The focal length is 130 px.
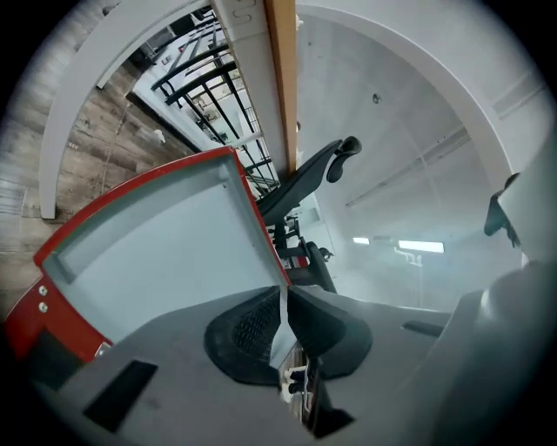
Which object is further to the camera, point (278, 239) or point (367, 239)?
point (367, 239)

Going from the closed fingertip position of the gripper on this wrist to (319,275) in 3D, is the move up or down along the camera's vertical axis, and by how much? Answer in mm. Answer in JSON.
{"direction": "down", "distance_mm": 96}

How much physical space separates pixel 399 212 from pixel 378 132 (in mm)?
2117

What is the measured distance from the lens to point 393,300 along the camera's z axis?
2.568 m

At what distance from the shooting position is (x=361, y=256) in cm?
475.3

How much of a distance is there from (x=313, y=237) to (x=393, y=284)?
3.391m

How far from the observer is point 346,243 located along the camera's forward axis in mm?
5255

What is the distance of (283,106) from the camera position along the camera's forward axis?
0.203 meters

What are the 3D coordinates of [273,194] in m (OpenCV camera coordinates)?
(-0.031, -0.104, 0.501)

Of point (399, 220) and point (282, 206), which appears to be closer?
point (282, 206)

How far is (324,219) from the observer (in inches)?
216.02

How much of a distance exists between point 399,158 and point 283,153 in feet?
11.474

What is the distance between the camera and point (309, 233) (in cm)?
555.5

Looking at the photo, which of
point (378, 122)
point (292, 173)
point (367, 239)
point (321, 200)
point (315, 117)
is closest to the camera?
point (292, 173)

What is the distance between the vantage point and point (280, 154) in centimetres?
38.9

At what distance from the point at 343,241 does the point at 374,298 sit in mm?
2644

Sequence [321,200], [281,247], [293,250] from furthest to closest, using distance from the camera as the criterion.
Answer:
[321,200], [281,247], [293,250]

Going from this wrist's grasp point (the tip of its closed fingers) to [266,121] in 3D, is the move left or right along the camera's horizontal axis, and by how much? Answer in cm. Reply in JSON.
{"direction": "left", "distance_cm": 4.2}

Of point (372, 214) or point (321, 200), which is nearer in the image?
point (372, 214)

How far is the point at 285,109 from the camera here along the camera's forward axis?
0.682ft

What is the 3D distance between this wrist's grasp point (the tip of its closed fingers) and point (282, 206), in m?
0.475

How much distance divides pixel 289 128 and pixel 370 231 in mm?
5072

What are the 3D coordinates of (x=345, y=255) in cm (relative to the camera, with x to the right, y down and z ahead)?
(266.8, 144.3, 517.4)

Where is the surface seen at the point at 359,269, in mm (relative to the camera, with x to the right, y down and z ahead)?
(3279, 2025, 4909)

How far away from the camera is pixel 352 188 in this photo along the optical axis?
466.6cm

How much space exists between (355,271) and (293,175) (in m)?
5.851

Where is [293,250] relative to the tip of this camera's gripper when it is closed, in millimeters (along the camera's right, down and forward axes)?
(76, 151, 806)
